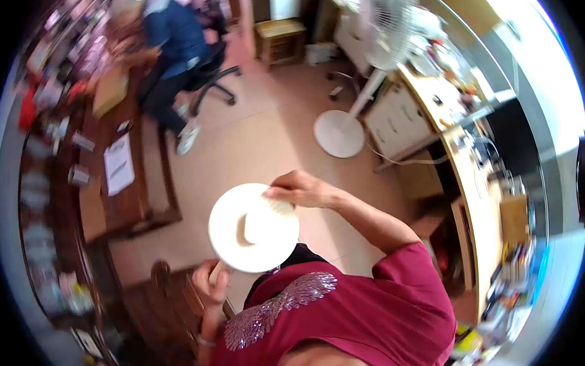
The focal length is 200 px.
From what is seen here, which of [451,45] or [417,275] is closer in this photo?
[417,275]

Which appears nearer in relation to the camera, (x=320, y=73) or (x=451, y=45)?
(x=451, y=45)

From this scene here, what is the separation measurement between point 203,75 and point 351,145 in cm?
111.2

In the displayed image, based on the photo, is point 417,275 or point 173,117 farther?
point 173,117

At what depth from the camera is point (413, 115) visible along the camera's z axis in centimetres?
93.8

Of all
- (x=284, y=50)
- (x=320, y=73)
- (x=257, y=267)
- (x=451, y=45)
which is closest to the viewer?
(x=257, y=267)

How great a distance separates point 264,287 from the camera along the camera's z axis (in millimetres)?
562

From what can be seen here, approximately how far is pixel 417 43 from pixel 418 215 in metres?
1.12

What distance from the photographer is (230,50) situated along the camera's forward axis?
1.41m

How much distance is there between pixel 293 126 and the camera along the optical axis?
1433mm

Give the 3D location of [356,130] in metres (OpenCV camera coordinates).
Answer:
(0.447, -0.364, 1.289)

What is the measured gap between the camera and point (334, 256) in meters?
1.34

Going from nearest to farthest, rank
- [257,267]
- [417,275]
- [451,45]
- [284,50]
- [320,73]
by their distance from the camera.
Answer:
[417,275]
[257,267]
[451,45]
[284,50]
[320,73]

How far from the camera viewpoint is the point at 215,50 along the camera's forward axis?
0.98m

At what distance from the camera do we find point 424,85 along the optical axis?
0.74m

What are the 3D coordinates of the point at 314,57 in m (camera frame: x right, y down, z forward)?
(0.203, -1.142, 1.533)

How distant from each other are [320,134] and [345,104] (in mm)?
361

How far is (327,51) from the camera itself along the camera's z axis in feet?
4.96

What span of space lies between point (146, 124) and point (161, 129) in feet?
0.61

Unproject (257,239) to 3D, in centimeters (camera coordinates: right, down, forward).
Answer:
(-5.6, 9.2, 31.0)

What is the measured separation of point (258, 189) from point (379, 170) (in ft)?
3.95

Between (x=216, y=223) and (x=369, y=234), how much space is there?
0.26 m

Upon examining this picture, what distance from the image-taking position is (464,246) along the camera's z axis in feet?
2.28
